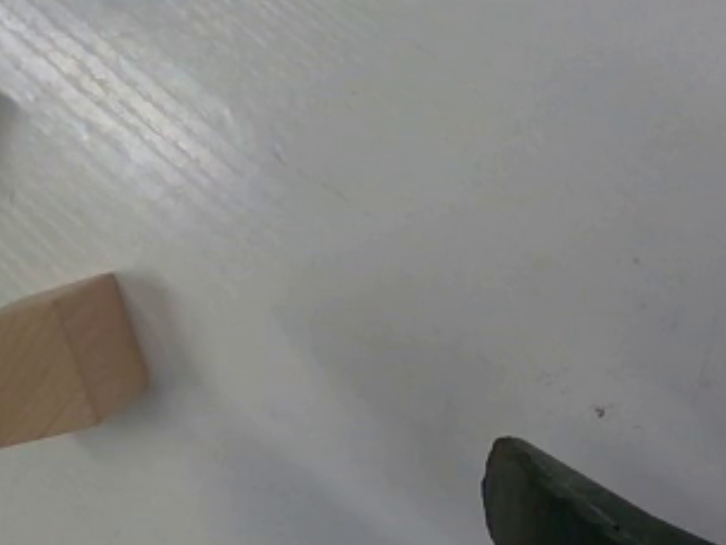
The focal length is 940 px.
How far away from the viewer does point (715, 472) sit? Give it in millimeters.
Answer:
Around 206 mm.
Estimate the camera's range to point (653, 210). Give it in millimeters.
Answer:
Around 198 mm.
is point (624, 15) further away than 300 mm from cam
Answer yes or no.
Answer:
No.
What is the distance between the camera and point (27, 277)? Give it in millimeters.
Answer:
Around 228 mm.
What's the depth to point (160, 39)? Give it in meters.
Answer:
Around 0.209 m.
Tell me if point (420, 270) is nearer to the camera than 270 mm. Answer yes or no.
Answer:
Yes.
